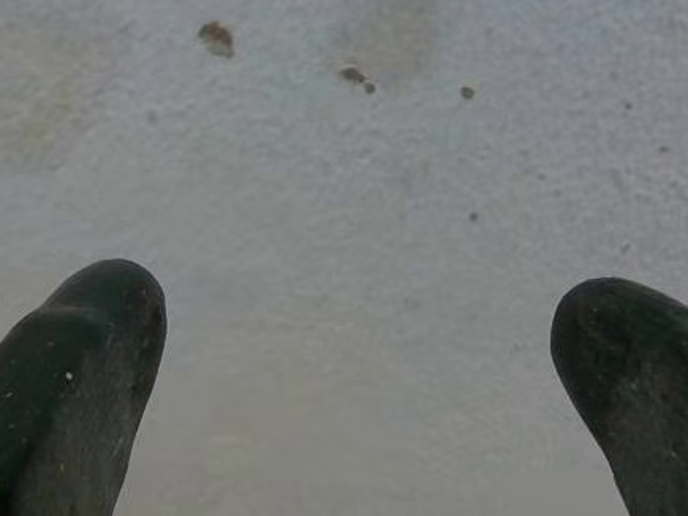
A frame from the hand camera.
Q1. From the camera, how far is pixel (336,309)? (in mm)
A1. 196 millimeters

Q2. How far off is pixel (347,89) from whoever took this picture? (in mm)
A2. 163 millimeters

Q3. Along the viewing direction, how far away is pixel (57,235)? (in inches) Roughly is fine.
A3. 7 inches

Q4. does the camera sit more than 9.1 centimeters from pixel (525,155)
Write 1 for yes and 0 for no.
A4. 1

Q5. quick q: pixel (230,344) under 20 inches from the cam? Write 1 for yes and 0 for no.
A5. 1

